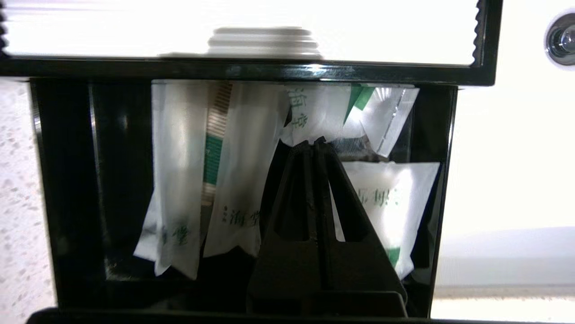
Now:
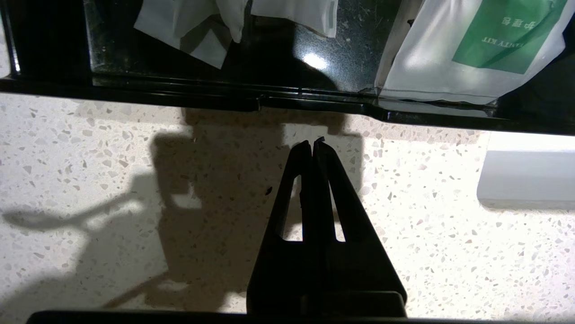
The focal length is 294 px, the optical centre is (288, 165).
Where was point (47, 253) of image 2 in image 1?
out of view
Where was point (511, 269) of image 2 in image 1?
out of view
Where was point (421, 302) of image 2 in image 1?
out of view
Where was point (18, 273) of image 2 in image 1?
out of view
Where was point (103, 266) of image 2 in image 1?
out of view
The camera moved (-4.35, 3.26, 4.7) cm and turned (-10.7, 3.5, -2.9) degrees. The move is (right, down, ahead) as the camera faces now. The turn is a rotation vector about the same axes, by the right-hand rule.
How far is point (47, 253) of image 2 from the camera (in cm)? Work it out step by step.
Match in image 1: out of view, so can't triangulate
Depth by eye ≈ 17.3 cm
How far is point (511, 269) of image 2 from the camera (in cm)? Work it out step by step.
Match in image 1: out of view, so can't triangulate
Depth by eye ≈ 20.2 cm
